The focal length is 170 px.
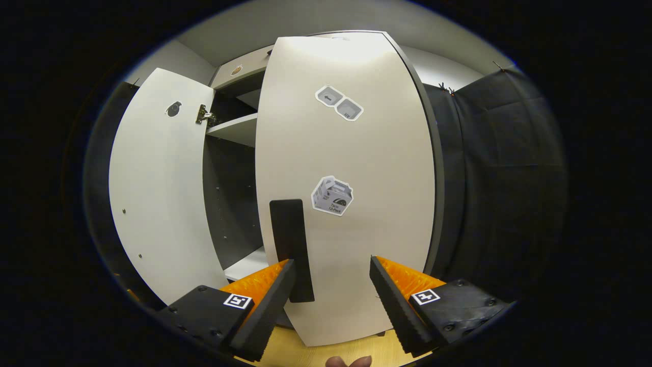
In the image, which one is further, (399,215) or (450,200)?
(450,200)

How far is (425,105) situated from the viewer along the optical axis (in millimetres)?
206

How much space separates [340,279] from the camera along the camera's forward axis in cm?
23.0

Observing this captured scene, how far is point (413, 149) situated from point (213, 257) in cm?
49.9

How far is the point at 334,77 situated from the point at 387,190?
22.3 cm

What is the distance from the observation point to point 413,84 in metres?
0.21

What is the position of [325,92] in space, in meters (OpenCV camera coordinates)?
(-0.003, -0.168, 0.216)

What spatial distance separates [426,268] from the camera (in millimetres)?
218

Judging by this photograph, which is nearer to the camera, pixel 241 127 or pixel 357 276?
pixel 357 276

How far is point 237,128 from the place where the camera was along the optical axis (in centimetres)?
32.8

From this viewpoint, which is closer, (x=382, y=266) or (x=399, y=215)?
(x=382, y=266)

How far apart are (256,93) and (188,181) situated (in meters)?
0.35

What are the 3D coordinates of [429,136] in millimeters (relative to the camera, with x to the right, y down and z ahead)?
(163, -92, 212)

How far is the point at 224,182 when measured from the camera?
39.8 centimetres

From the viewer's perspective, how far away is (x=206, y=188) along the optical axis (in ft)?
1.05

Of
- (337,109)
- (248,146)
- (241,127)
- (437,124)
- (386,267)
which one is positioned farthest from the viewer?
(437,124)

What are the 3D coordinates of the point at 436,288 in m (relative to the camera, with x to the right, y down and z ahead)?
(0.065, 0.068, 0.062)

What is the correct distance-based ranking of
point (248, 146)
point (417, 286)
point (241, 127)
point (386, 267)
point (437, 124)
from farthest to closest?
point (437, 124) > point (248, 146) > point (241, 127) > point (386, 267) > point (417, 286)

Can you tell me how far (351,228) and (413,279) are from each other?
0.463 feet

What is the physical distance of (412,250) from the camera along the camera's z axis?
221 millimetres

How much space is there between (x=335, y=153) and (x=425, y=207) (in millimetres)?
165

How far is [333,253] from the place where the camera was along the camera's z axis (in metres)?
0.23

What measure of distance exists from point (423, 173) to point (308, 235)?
0.659ft
